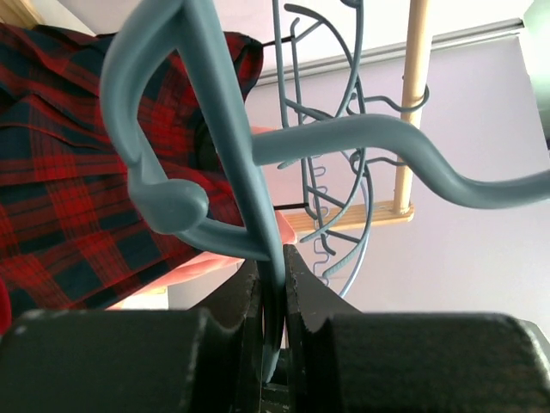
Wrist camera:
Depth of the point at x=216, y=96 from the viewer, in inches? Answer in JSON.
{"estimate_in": 2.8}
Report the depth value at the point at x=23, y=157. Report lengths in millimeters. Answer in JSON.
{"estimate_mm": 348}
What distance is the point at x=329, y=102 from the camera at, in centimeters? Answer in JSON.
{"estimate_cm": 88.9}
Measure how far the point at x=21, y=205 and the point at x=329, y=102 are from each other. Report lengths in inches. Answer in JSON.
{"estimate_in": 28.7}
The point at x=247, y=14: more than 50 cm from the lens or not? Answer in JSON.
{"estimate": true}
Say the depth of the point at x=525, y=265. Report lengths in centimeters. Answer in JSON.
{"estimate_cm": 73.8}
